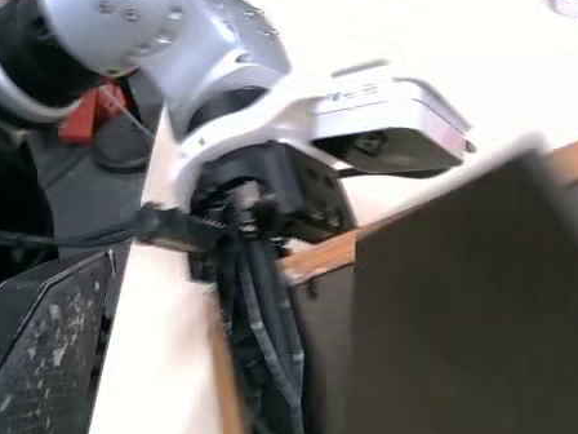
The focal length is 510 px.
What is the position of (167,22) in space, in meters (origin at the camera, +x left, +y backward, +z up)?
(0.051, -0.207, 0.081)

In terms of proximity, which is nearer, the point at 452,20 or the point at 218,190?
the point at 218,190

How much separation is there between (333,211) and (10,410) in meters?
0.137

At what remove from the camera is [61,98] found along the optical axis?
0.797ft

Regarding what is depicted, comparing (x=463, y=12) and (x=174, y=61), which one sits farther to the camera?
(x=463, y=12)

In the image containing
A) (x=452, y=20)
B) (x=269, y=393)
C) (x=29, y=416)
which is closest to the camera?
(x=29, y=416)

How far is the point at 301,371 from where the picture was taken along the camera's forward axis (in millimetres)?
134

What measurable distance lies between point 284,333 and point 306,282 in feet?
0.062

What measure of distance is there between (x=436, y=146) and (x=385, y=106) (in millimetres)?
23

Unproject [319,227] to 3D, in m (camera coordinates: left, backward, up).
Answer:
(-0.010, -0.177, -0.004)

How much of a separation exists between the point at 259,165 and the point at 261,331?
2.38 inches

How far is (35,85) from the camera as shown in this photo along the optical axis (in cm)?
23.4

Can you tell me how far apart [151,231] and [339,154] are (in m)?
0.083

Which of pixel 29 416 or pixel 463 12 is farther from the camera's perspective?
pixel 463 12

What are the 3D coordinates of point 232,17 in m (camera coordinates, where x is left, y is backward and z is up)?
(0.025, -0.223, 0.089)

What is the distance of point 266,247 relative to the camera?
0.538 ft

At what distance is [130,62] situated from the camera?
221 mm

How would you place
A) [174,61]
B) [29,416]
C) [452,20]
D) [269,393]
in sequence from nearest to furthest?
[29,416] → [269,393] → [174,61] → [452,20]

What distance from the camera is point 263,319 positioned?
0.142 metres

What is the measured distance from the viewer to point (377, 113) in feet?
0.570

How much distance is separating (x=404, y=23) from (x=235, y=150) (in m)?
0.382

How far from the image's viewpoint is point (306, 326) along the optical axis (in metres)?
0.142

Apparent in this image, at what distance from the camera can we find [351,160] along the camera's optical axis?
8.03 inches
